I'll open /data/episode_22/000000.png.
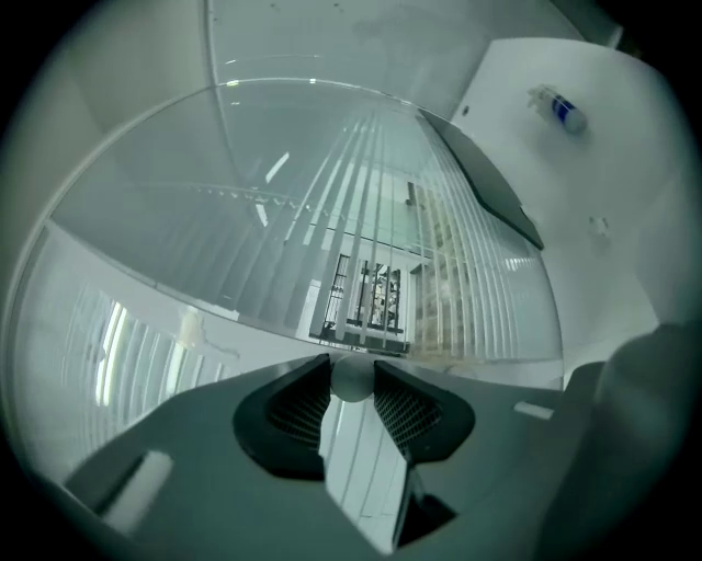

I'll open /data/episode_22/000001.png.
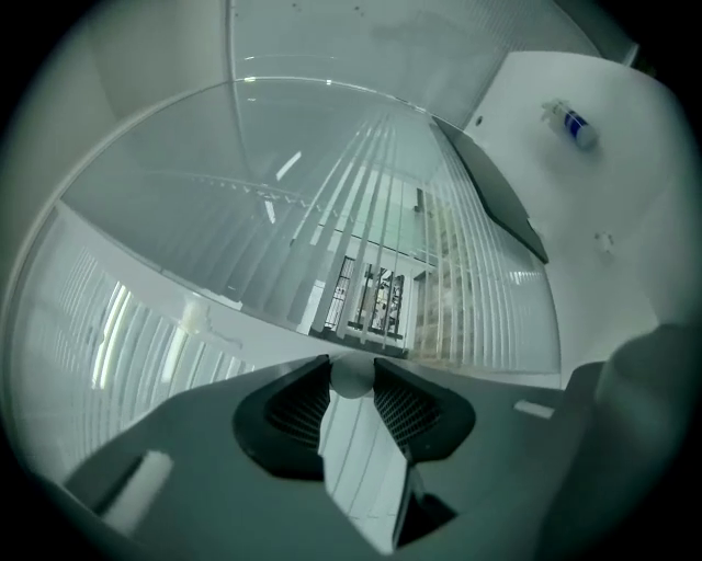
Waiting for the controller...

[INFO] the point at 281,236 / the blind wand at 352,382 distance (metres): 0.156
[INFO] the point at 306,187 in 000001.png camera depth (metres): 0.211
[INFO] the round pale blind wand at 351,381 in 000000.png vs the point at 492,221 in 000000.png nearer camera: round pale blind wand at 351,381 in 000000.png
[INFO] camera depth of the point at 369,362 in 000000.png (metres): 0.104
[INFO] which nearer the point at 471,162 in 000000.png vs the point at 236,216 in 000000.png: point at 236,216 in 000000.png
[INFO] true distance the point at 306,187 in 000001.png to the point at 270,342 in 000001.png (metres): 0.200
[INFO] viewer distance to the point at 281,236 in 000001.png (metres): 0.171
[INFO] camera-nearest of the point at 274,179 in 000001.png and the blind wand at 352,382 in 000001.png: blind wand at 352,382 in 000001.png
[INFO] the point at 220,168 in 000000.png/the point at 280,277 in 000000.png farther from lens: point at 220,168 in 000000.png
